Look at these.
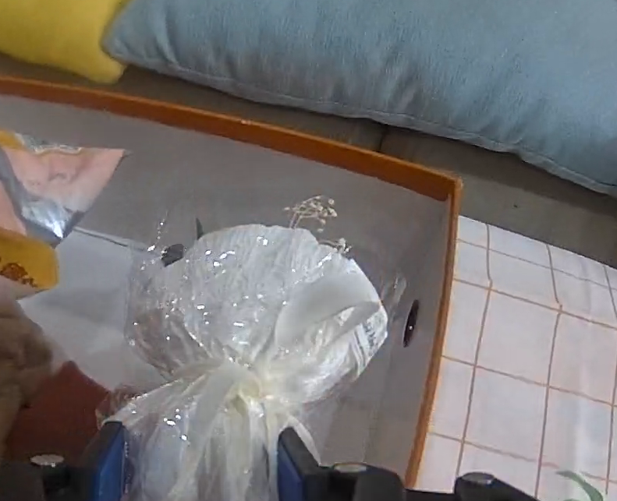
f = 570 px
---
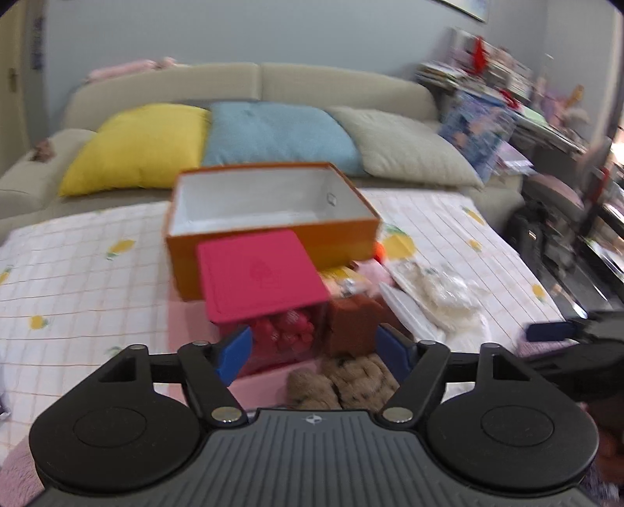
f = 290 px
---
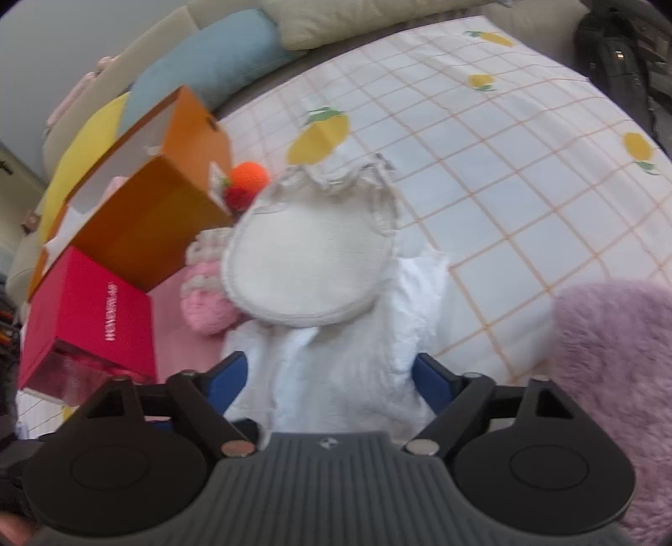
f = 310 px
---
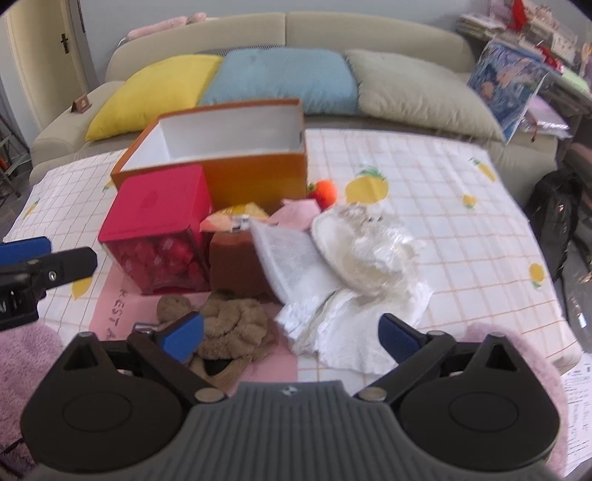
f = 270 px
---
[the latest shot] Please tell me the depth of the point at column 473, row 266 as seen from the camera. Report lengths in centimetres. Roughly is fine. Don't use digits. thirty-five centimetres
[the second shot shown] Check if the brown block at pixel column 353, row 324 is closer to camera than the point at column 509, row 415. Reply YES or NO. NO
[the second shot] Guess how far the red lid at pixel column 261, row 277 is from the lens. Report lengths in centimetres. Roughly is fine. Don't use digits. twenty-eight centimetres
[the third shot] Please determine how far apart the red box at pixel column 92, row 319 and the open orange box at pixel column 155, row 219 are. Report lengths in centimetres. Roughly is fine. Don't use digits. eleven centimetres
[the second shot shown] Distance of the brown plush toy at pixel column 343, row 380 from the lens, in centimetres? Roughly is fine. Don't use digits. twenty-eight centimetres
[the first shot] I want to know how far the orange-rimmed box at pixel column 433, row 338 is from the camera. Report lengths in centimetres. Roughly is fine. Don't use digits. twenty centimetres
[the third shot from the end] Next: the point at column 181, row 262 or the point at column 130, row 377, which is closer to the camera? the point at column 130, row 377
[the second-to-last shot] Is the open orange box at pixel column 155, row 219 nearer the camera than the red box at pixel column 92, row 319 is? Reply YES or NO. NO
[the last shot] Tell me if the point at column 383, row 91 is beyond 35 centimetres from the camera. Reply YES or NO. YES
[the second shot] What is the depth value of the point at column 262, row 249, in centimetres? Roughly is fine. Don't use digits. thirty-two centimetres
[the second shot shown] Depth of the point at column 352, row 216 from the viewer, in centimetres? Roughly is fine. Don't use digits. forty-nine centimetres
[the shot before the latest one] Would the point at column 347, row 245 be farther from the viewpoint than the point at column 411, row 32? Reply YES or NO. NO
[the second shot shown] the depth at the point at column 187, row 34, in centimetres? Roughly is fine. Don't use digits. ninety-seven centimetres
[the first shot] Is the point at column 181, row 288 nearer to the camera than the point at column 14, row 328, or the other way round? the point at column 181, row 288
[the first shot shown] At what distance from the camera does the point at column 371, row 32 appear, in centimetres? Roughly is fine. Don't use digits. thirty-eight centimetres
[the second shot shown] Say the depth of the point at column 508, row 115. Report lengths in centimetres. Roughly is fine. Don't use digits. seventy-seven centimetres
